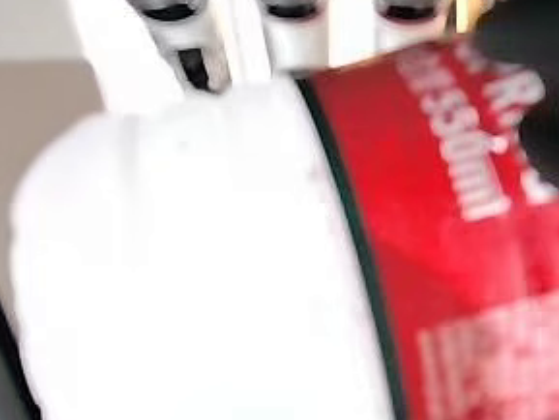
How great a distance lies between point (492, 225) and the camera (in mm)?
74

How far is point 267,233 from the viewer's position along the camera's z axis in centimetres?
7.7

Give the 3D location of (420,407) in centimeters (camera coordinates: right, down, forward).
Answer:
(1.8, 2.6, 7.5)

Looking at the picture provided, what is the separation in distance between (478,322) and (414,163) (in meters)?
0.022

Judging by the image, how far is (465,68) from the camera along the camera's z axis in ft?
0.269

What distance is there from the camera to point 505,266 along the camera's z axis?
0.240 feet

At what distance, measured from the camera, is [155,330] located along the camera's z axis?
78 millimetres

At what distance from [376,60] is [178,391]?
2.04 inches

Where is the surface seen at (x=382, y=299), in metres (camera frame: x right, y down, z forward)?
(0.013, 0.011, 0.074)

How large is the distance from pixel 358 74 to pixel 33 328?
0.054 m

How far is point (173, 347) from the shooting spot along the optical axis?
0.257 feet

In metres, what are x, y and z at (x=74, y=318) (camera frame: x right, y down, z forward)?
(-0.026, 0.014, 0.081)

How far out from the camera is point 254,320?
77 mm

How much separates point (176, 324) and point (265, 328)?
0.011m

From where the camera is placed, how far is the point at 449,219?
7.4cm

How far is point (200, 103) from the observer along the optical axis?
0.089 meters
